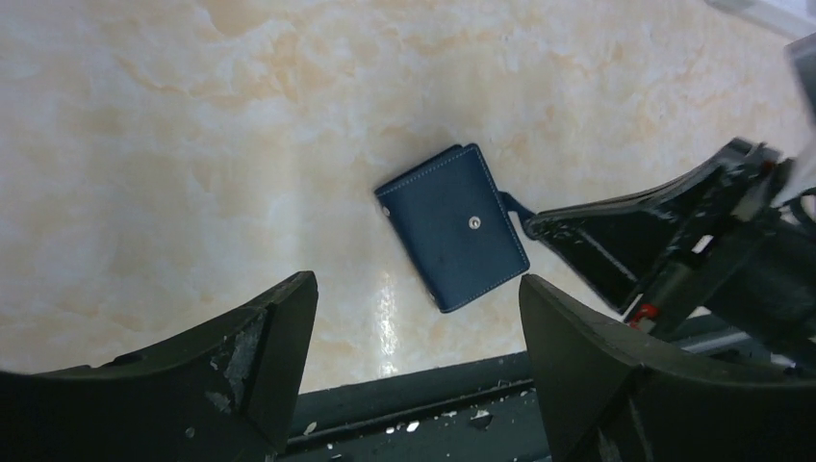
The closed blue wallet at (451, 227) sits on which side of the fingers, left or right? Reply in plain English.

To reach the closed blue wallet at (451, 227), the hand has to go right.

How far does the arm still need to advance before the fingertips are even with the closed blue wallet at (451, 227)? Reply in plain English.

Along the gripper's pointing direction, the closed blue wallet at (451, 227) lies ahead of the fingertips by 11.1 cm.

